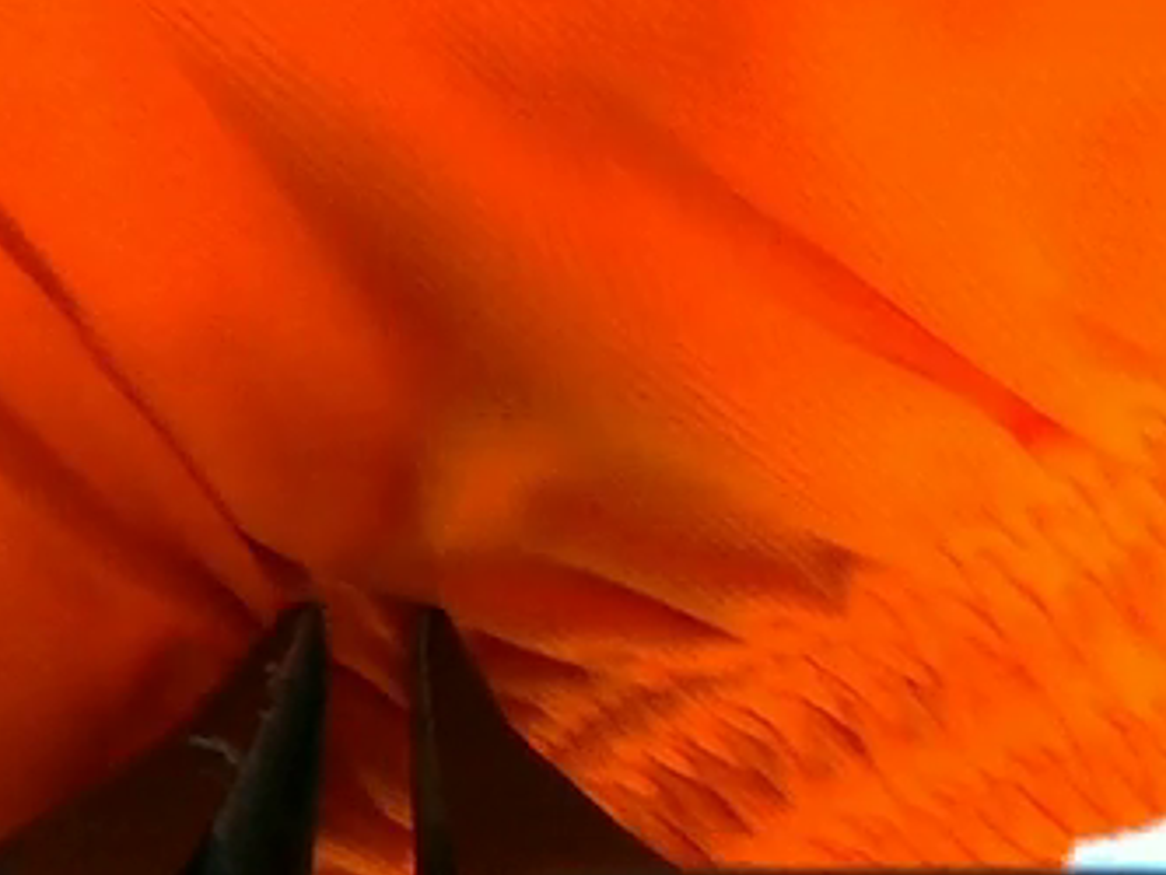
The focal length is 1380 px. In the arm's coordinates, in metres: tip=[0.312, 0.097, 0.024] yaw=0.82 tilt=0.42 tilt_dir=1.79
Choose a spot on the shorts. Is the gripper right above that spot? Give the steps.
Shorts: pixel (740, 610)
Spot straight below the gripper: (365, 635)
Gap right in the image: about 0.036 m
Gap up in the image: about 0.008 m
Image right, in the arm's axes = (cos(yaw), sin(yaw)) = (cos(0.82), sin(0.82)) = (0.682, 0.731)
Image up, in the arm's axes = (-sin(yaw), cos(yaw)) = (-0.731, 0.682)
Move = gap right * image right + gap up * image up = 0.036 * (0.682, 0.731) + 0.008 * (-0.731, 0.682) = (0.019, 0.032) m
Goal = tip + move = (0.312, 0.097) + (0.019, 0.032) = (0.331, 0.129) m
Distance to move = sqrt(0.019^2 + 0.032^2) = 0.037 m
Lined up (within 0.02 m)? 0.037 >= 0.02, so no
